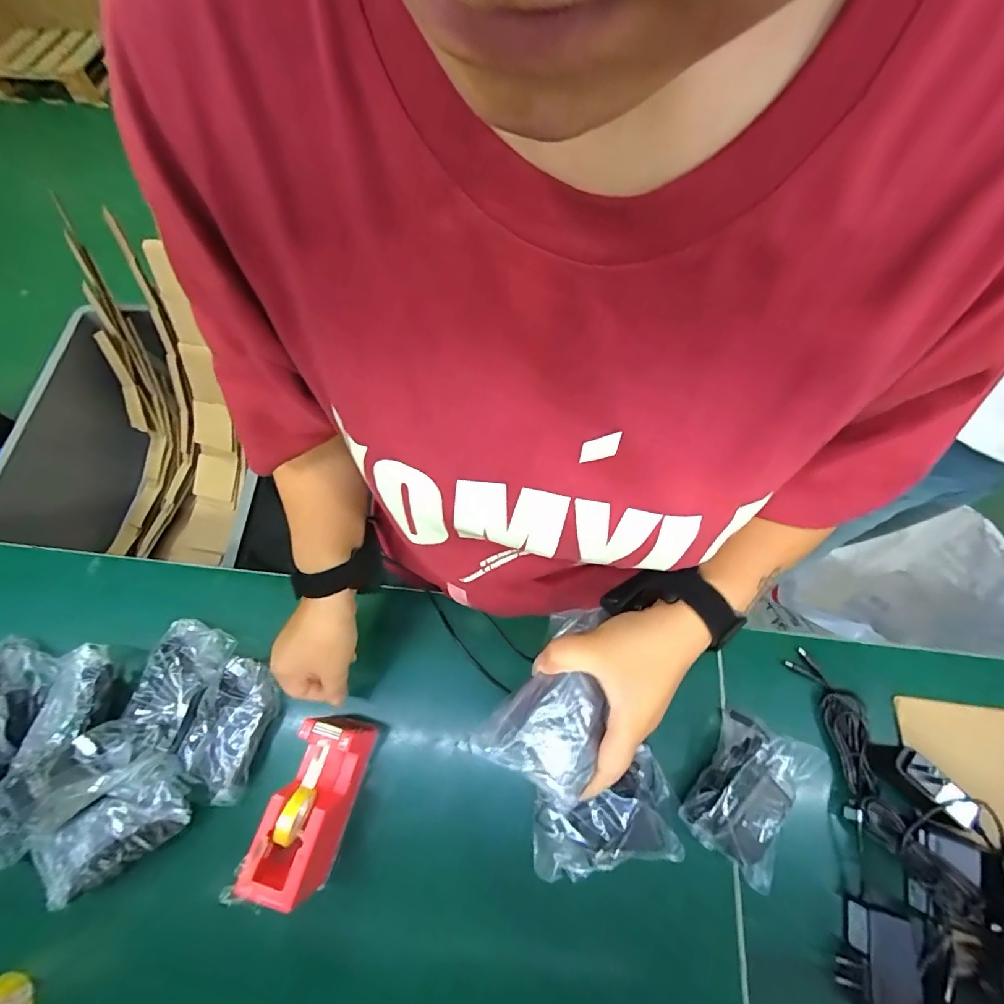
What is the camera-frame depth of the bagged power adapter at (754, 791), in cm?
42.4
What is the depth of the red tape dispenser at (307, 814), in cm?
40.5
